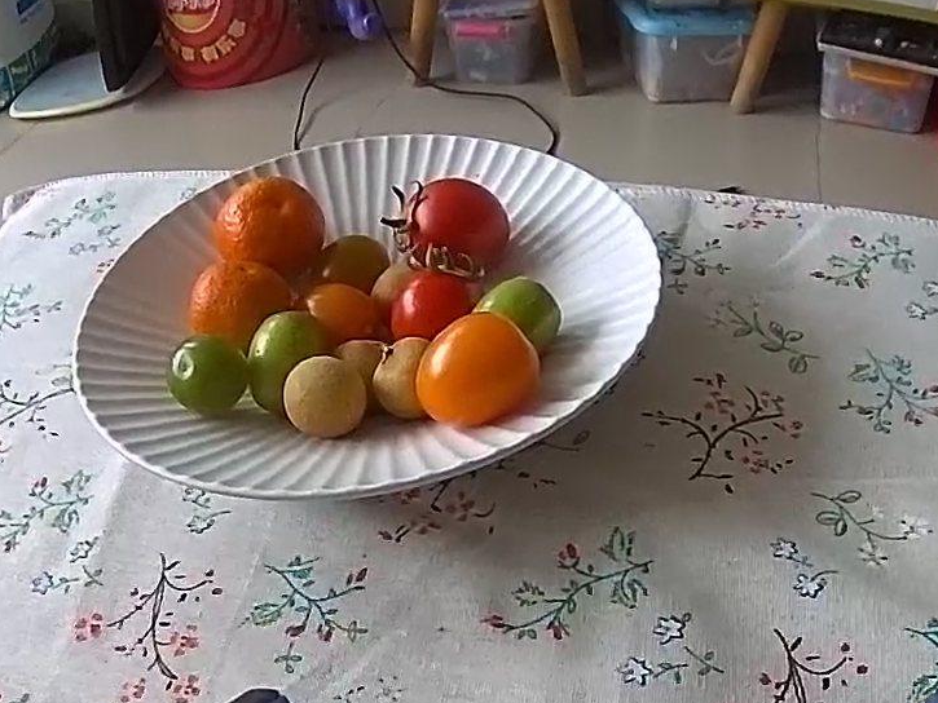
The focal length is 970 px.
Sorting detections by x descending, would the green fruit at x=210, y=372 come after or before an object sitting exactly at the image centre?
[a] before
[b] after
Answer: b
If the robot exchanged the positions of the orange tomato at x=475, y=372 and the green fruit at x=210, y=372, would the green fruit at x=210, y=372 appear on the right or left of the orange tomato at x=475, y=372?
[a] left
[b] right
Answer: b
